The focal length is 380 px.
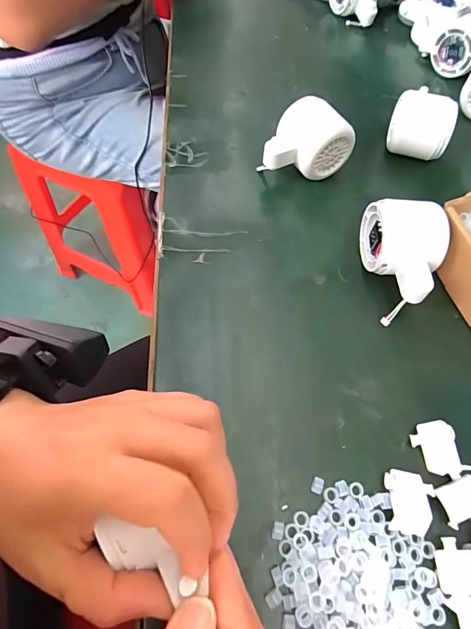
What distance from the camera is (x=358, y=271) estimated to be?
0.315m

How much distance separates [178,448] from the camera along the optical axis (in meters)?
0.173

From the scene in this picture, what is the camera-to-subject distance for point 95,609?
0.172m

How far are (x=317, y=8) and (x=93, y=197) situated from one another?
1.767 feet

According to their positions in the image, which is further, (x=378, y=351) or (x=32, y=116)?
(x=32, y=116)

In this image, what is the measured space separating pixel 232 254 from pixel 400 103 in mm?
239

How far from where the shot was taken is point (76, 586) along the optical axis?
0.174 metres

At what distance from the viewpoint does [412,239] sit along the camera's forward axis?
0.273 m

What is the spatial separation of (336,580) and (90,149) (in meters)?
0.666

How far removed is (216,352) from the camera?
0.285 metres

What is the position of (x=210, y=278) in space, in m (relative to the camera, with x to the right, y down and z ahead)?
(-0.018, -0.030, 0.308)

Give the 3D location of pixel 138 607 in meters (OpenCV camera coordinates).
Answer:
(-0.038, 0.121, 0.174)

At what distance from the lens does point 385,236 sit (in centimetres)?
27.8

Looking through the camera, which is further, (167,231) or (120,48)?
(120,48)

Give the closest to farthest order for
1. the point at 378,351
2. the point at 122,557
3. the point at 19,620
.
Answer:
the point at 122,557
the point at 378,351
the point at 19,620

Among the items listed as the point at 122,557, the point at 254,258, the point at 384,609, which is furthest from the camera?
the point at 254,258

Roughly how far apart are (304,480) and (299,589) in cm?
5.4

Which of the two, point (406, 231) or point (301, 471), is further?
point (406, 231)

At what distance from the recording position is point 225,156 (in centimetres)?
37.2

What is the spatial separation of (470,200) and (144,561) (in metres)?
0.324

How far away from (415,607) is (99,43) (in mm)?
732

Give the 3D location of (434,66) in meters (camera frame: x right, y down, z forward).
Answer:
(0.257, -0.320, 0.450)

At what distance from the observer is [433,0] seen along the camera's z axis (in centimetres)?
44.4
